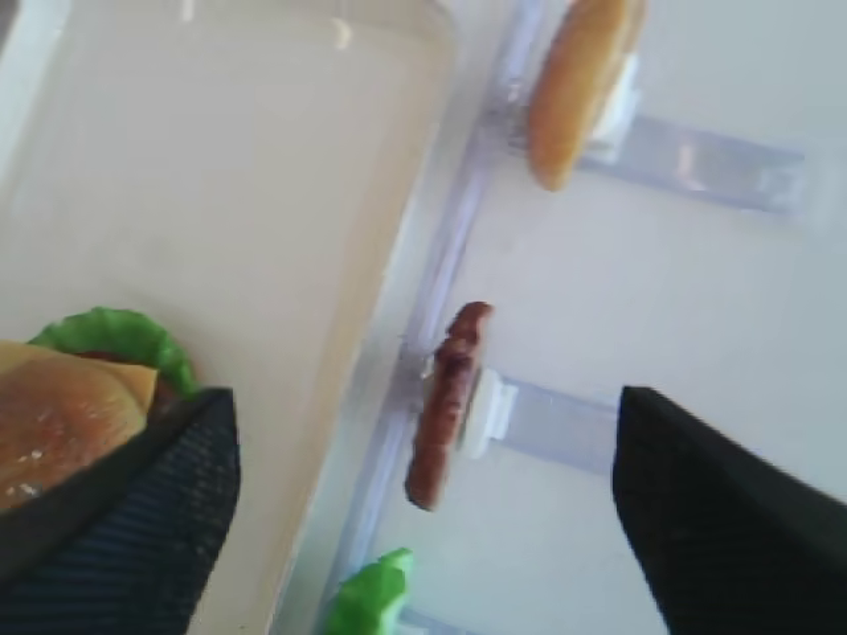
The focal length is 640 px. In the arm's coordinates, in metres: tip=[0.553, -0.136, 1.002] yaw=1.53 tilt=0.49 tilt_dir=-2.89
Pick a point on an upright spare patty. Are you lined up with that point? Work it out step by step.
Upright spare patty: pixel (444, 404)
Spot straight below the gripper: (472, 393)
Gap right in the image ≈ -0.011 m
Gap up in the image ≈ -0.003 m
Image right, in the arm's axes = (cos(yaw), sin(yaw)) = (cos(1.53), sin(1.53)) = (0.041, 0.999)
Image up, in the arm's axes = (-sin(yaw), cos(yaw)) = (-0.999, 0.041)
Move = gap right * image right + gap up * image up = -0.011 * (0.041, 0.999) + (-0.003) * (-0.999, 0.041) = (0.003, -0.011) m
New position = tip + move = (0.553, -0.136) + (0.003, -0.011) = (0.556, -0.147) m
Distance to move = sqrt(0.003^2 + (-0.011)^2) = 0.011 m
Lined up (within 0.02 m)? 0.011 < 0.02, so yes
